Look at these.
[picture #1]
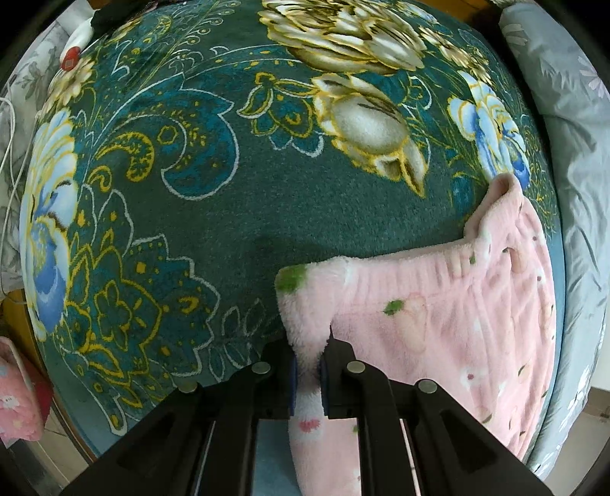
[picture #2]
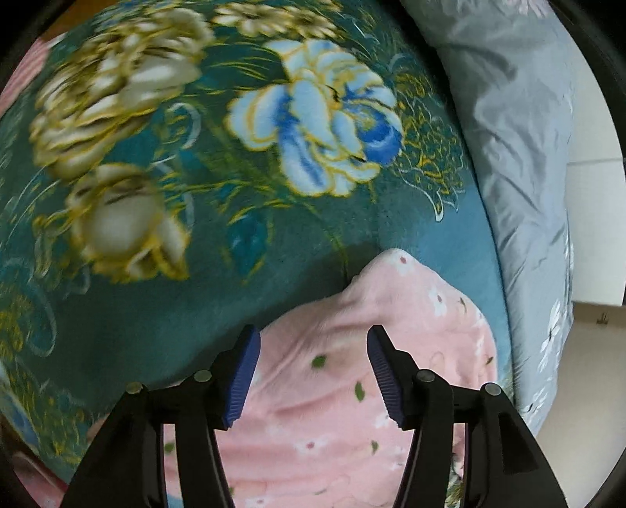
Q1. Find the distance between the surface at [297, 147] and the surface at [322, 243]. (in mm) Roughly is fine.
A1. Approximately 88 millimeters

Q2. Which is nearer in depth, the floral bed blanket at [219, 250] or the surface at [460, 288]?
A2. The floral bed blanket at [219, 250]

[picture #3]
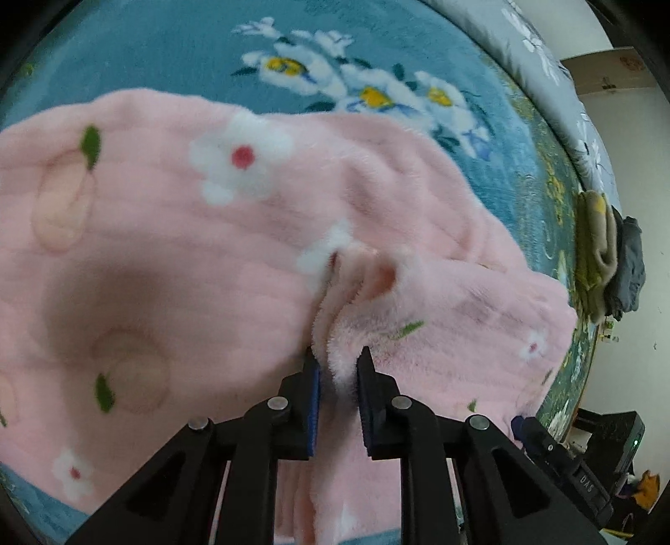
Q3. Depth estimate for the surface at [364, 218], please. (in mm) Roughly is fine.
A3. Approximately 124 millimeters

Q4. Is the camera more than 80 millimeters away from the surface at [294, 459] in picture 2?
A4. Yes

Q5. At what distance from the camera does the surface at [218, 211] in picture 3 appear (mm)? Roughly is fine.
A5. Approximately 97 millimeters

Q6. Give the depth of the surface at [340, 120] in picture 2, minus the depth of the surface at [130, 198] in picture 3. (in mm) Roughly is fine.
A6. 129 millimeters

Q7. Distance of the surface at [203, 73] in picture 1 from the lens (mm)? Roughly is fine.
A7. Approximately 116 millimeters

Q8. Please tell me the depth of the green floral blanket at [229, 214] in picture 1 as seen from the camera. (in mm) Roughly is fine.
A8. Approximately 119 millimeters

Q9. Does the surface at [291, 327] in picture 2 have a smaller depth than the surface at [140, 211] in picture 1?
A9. No

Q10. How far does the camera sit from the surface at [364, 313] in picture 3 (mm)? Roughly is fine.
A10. Approximately 111 millimeters

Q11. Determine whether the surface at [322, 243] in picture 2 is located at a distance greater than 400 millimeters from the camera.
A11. No

